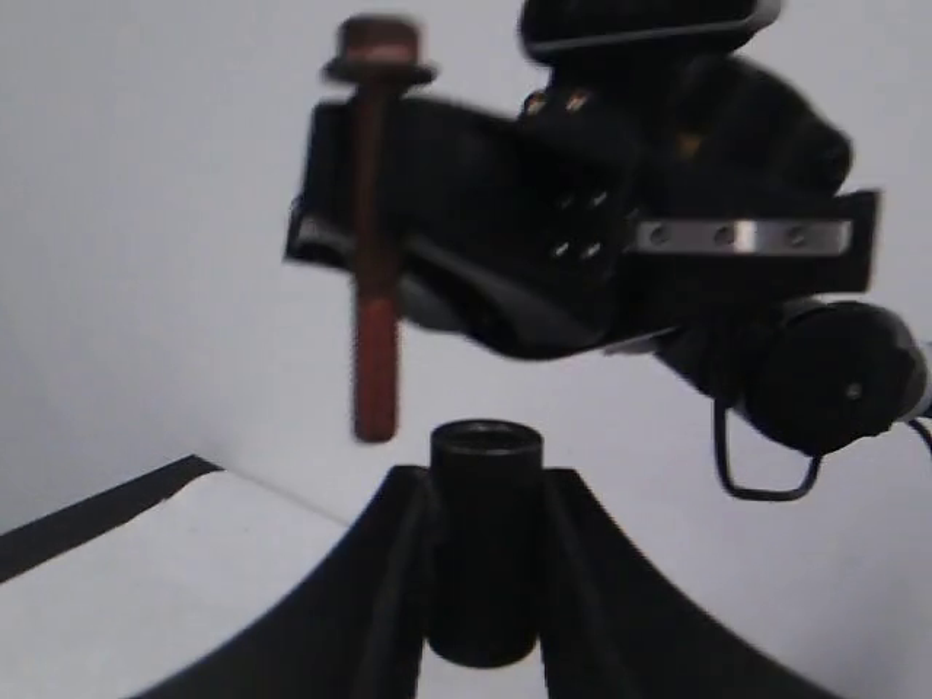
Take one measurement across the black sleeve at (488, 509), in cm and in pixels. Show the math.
Actual span ≈ 3.5 cm
Edges: (487, 667), (489, 420)
Span in pixels = √((489 − 487)² + (667 − 420)²) = 247 px
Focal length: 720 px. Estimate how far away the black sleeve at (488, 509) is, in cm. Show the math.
Distance from the camera = focal length × actual span ÷ span in pixels = 720 × 3.5 ÷ 247 = 10.2 cm
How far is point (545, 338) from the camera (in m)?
0.176
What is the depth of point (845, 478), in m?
0.634
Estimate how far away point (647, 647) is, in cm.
6.9
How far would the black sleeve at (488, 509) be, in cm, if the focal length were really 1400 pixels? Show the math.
Distance from the camera = focal length × actual span ÷ span in pixels = 1400 × 3.5 ÷ 247 = 19.8 cm
